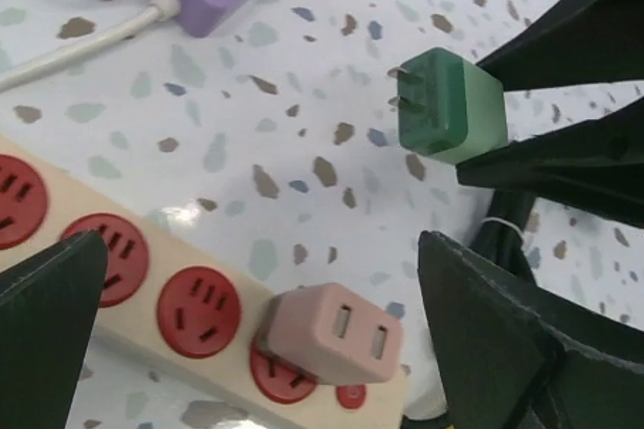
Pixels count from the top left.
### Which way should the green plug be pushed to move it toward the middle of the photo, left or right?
left

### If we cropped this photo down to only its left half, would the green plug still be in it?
no

